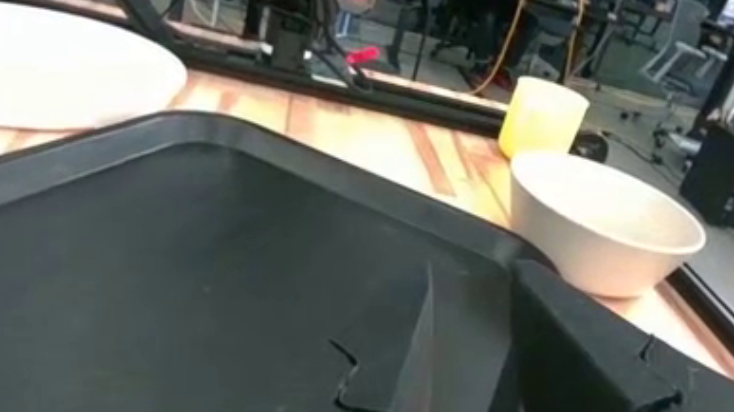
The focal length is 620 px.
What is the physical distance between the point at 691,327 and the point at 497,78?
416.5 centimetres

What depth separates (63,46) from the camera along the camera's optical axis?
0.618 m

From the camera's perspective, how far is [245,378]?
31.2 cm

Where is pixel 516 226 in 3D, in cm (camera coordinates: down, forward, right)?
(1.7, 49.4, 12.3)

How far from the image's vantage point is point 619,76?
4591 millimetres

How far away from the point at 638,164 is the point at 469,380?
3817mm

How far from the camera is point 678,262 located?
17.73 inches

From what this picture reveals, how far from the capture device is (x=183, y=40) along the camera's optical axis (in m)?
0.736

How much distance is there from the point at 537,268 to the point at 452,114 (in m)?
0.696

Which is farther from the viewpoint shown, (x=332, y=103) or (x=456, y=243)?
(x=332, y=103)

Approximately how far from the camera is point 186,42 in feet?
2.404

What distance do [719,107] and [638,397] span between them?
425.3 centimetres

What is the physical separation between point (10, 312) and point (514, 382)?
0.266m

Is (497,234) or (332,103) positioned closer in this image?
(497,234)

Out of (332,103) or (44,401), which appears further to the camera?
(332,103)

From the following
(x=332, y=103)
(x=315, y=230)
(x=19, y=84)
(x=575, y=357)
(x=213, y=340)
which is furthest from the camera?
(x=332, y=103)

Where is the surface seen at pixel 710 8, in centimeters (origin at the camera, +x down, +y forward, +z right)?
(-147.8, 432.8, 257.3)

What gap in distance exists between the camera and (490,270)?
1.524 feet

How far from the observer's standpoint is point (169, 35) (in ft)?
2.372

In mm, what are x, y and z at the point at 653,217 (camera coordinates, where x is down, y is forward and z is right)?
(10, 541, 262)

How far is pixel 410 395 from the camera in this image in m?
0.066

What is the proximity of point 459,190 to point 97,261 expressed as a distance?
34.5cm

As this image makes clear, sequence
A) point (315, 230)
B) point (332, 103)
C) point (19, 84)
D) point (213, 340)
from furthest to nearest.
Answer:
1. point (332, 103)
2. point (19, 84)
3. point (315, 230)
4. point (213, 340)
